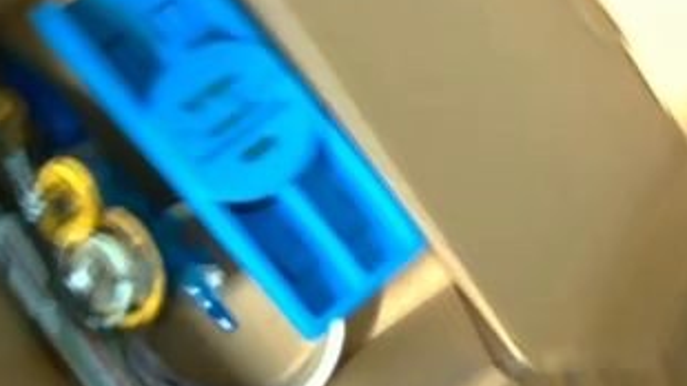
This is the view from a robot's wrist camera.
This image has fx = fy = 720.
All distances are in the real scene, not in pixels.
Input: how far pixel [464, 198] from pixel [446, 342]
Reply in plain English.
Output: ~0.056 m
Input: how far pixel [535, 163] from pixel [322, 38]
Reply in plain English.
Output: ~0.076 m
Input: how far pixel [643, 47] from pixel [111, 178]
Reply in plain English.
Output: ~0.198 m
